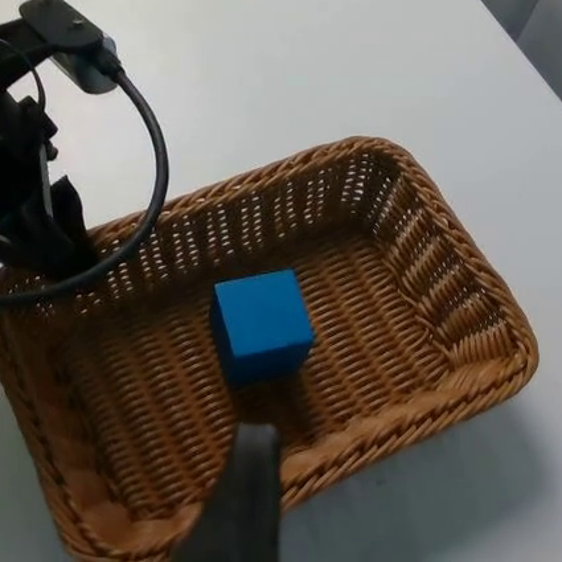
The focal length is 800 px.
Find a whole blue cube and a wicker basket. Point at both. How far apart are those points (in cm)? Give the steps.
Whole blue cube: pixel (262, 329), depth ≈ 47.7 cm
Wicker basket: pixel (127, 410), depth ≈ 50.2 cm
Offset across the image ≈ 9.8 cm
Depth offset = 50.2 − 47.7 = 2.5 cm
Distance = √(offset across the image² + depth offset²) = √(9.8² + 2.5²) = 10.1 cm
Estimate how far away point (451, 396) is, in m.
0.46
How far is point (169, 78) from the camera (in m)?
0.65
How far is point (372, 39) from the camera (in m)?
0.69
